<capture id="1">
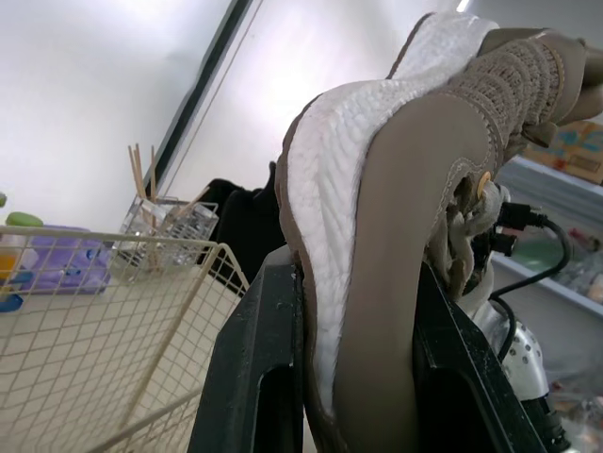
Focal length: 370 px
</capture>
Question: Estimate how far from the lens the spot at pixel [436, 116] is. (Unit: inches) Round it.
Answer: 3 inches

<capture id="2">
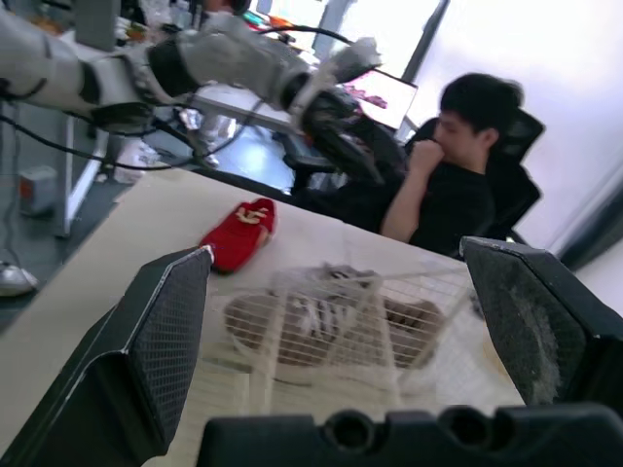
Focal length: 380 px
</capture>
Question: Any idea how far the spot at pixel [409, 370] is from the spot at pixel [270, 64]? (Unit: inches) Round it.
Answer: 15 inches

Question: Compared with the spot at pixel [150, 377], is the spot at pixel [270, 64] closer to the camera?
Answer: No

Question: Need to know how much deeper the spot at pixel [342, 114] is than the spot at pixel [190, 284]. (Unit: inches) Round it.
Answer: 11 inches

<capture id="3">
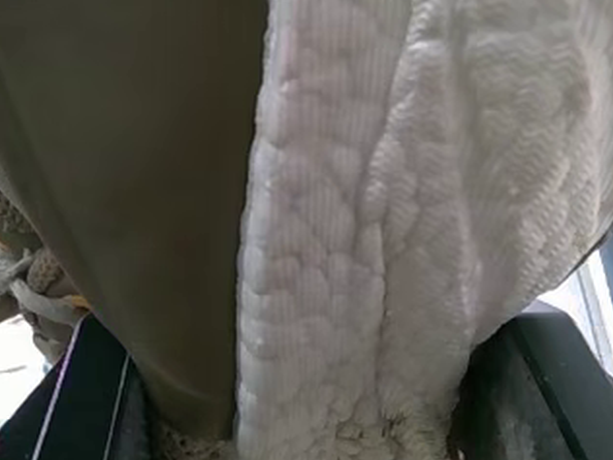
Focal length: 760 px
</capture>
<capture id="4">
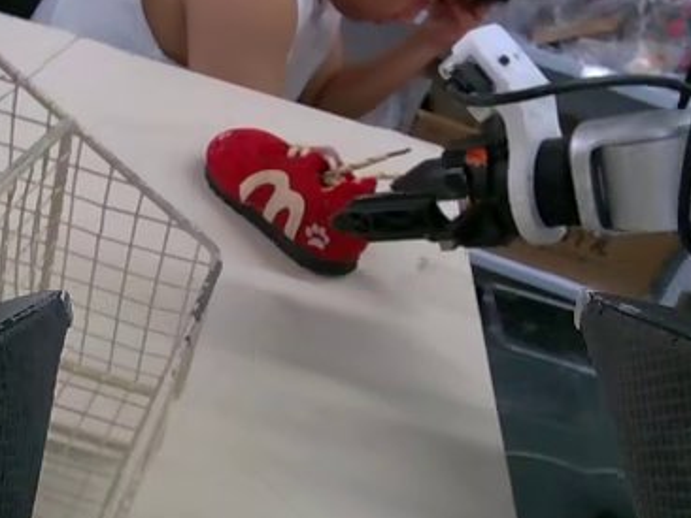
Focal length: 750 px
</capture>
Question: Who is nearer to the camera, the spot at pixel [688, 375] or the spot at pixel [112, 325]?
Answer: The spot at pixel [688, 375]

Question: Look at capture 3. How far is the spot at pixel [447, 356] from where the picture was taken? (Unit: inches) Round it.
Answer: 3 inches

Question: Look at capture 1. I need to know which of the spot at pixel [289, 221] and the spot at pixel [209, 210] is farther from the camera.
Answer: The spot at pixel [209, 210]

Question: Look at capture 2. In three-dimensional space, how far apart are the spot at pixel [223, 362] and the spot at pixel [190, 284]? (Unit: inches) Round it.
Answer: 14 inches

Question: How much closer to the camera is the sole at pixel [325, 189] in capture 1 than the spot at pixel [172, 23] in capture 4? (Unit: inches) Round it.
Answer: 29 inches

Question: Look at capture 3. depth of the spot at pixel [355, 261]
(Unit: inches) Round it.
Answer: 3 inches

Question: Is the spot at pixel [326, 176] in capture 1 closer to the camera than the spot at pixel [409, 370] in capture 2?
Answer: Yes

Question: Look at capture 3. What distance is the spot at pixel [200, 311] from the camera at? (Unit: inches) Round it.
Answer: 3 inches

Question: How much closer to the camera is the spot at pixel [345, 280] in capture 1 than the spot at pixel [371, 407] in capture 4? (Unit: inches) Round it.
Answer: 14 inches

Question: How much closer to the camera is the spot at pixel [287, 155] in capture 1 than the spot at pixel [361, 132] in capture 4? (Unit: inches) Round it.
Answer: 27 inches

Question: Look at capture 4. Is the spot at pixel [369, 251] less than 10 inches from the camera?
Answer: No

